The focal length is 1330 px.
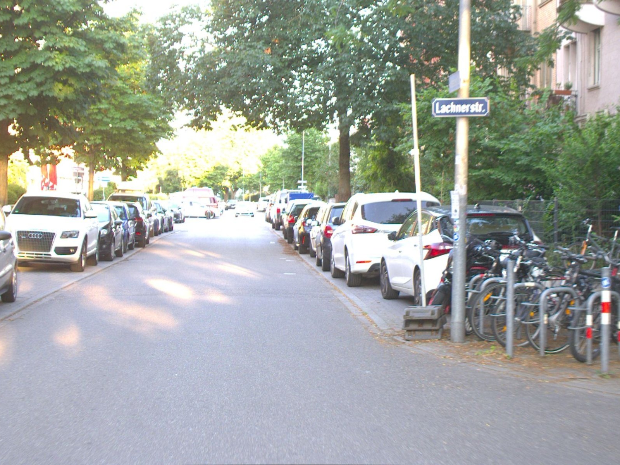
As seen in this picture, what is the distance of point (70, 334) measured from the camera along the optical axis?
602 inches

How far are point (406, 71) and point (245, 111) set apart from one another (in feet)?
16.8

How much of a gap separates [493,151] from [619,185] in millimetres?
3970

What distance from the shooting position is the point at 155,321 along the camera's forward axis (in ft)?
54.6

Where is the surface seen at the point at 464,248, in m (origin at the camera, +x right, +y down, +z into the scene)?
(1.69, 0.17, 14.65)

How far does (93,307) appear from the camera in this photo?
18447 millimetres

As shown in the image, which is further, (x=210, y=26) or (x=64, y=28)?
(x=210, y=26)

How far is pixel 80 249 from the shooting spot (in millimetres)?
27604

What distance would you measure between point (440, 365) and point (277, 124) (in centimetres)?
3289

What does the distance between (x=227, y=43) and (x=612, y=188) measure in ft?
64.4

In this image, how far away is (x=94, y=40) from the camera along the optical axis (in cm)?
3116

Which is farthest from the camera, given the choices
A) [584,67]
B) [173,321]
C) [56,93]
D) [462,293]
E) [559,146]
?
[584,67]

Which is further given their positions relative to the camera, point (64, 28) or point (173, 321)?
point (64, 28)

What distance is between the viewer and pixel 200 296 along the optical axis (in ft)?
67.7

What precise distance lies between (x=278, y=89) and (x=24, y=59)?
9.88m

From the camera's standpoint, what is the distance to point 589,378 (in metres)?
12.1

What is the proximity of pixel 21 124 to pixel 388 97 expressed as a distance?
11.8 metres

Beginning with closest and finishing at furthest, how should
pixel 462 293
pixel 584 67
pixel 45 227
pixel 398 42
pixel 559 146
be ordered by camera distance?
1. pixel 462 293
2. pixel 45 227
3. pixel 559 146
4. pixel 398 42
5. pixel 584 67

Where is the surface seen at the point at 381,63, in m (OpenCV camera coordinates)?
(2.06, -4.83, 38.27)

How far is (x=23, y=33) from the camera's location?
101 feet

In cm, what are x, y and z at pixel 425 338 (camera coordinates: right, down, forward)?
(130, 118, 1496)

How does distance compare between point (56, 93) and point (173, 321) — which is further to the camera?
point (56, 93)

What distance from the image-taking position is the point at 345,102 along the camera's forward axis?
130 feet
